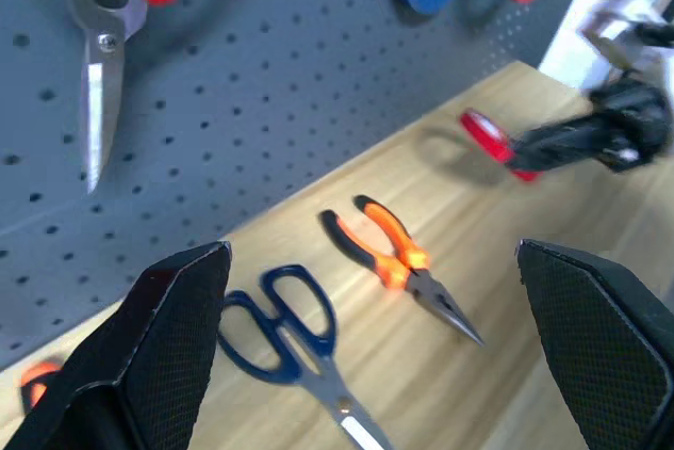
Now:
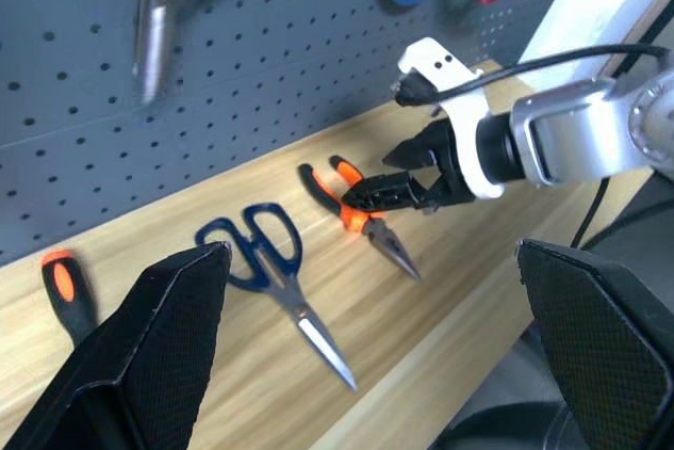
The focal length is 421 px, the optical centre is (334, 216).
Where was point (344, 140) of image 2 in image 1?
[368, 174]
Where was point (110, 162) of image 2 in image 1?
[92, 247]
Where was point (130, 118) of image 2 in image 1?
[109, 194]
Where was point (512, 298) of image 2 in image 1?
hidden
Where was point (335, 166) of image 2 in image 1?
[362, 209]
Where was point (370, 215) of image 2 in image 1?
[410, 266]
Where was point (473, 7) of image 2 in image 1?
[499, 6]
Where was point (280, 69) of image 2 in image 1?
[288, 107]
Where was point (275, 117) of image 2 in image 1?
[287, 161]
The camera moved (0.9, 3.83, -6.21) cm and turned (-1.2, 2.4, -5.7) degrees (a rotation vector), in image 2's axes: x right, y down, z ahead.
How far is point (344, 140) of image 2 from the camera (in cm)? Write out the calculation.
Same point in image 1: (368, 174)
Lens distortion: small
Without the rotation = (368, 174) rotated by (1.2, -2.4, 5.7) degrees = (355, 168)
Disparity in y = 168 - 140 = 28 px
Pixels from centre = 168 - 216 = -48 px
Depth = (focal length × move down - pixels from centre × move ahead) / disparity = (421 × 3.83 - (-48) × (-6.21)) / 28 = (1612.43 - 298.08) / 28 = 1314.35 / 28 = 46.9 cm
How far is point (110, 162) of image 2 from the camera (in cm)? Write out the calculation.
Same point in image 1: (92, 247)
Lens distortion: small
Without the rotation = (92, 247) rotated by (1.2, -2.4, 5.7) degrees = (67, 213)
Disparity in y = 213 - 162 = 51 px
Pixels from centre = 213 - 216 = -3 px
Depth = (focal length × move down - pixels from centre × move ahead) / disparity = (421 × 3.83 - (-3) × (-6.21)) / 51 = (1612.43 - 18.63) / 51 = 1593.8 / 51 = 31.3 cm
